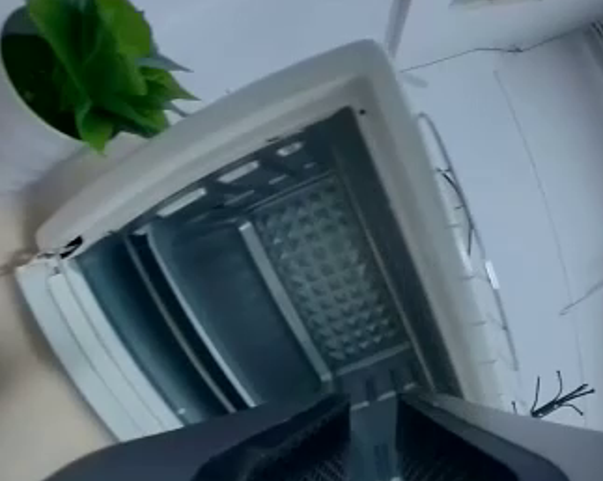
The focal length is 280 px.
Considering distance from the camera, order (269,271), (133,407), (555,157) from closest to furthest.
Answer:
(133,407)
(269,271)
(555,157)

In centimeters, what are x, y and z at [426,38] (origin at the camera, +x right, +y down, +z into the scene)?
(55.0, -100.1, 110.1)

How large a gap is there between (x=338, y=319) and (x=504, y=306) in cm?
155.8

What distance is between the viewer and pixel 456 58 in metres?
1.337

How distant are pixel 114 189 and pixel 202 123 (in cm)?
6.6

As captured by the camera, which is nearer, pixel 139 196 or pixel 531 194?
pixel 139 196

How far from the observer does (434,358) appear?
0.194 metres

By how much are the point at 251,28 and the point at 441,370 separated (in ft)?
3.835

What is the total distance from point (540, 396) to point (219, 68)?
2732 millimetres

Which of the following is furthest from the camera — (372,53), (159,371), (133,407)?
(159,371)

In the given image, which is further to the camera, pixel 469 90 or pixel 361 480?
pixel 469 90

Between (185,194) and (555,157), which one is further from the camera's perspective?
(555,157)

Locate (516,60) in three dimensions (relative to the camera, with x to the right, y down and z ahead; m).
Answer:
(1.274, -1.181, 1.256)

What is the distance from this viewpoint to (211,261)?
0.291m

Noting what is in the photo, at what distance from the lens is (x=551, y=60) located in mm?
1189

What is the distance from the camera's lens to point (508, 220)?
136.0 cm

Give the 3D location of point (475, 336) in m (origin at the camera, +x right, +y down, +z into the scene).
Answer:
(0.099, 0.057, 0.137)

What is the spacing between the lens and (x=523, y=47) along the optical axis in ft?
4.051

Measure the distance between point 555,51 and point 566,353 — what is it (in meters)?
2.150

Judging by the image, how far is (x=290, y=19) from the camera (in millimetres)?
907

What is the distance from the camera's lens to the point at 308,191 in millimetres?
390

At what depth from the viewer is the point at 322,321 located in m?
0.422

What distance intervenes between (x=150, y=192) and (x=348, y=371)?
39.7cm
